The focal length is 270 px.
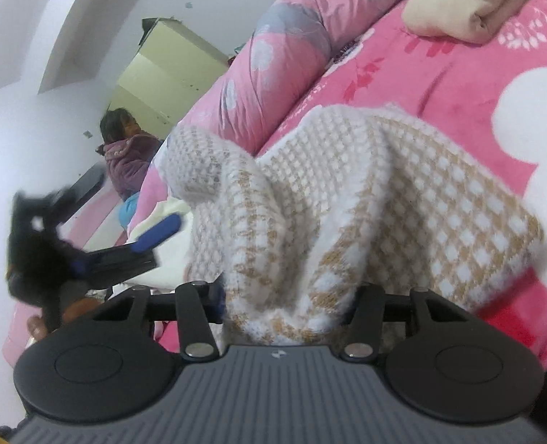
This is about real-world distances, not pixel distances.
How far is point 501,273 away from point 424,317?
6.7 centimetres

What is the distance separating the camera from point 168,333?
1.720 ft

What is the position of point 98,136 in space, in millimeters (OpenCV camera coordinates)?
(-1717, -822, 2163)

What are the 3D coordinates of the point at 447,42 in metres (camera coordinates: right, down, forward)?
(0.260, -0.267, 0.275)

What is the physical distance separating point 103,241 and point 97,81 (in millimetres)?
2460

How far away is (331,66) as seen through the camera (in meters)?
0.734

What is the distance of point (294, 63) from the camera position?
70.4 centimetres

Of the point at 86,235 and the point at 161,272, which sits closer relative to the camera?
the point at 161,272

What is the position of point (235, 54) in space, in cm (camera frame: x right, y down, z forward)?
(-40.6, -173.7, 242.7)

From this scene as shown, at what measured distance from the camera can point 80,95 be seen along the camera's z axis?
224.2 centimetres

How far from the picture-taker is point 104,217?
1652 millimetres

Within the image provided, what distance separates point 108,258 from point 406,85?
1.445 feet

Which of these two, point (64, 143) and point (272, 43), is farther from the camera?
point (64, 143)

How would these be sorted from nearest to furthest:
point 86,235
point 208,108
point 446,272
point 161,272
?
point 446,272, point 161,272, point 208,108, point 86,235

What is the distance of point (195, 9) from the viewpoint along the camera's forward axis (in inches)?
83.93

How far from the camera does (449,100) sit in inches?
8.84

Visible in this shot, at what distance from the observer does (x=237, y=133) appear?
0.769m

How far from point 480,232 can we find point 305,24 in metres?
0.836

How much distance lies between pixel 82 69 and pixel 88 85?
0.435 metres

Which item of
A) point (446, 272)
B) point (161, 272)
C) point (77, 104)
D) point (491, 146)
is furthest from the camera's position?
point (77, 104)

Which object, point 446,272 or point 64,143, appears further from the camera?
point 64,143

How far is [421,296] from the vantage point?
8.3 centimetres

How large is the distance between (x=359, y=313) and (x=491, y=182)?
9.9cm
